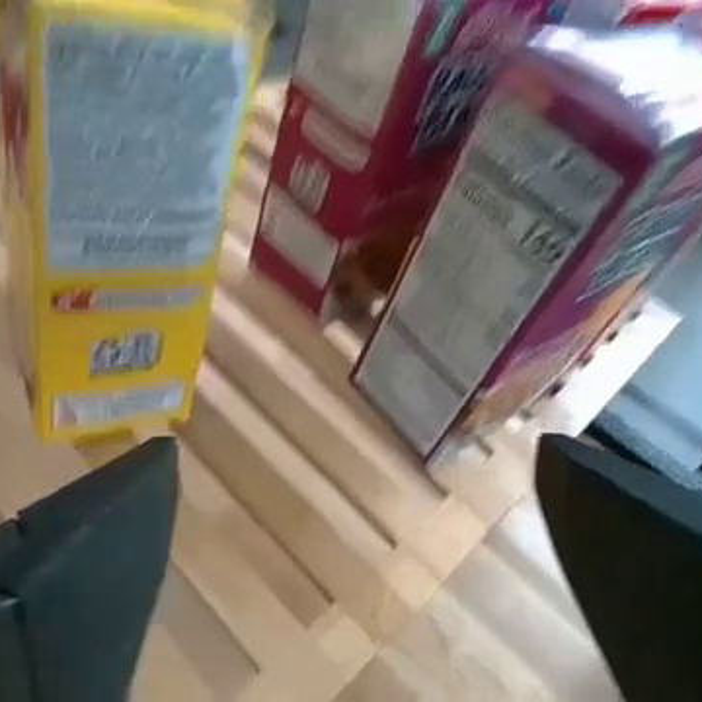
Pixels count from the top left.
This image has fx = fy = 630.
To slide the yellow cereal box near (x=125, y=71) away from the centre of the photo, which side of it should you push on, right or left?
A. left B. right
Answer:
B
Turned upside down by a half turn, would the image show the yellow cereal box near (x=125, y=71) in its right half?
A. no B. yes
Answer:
B
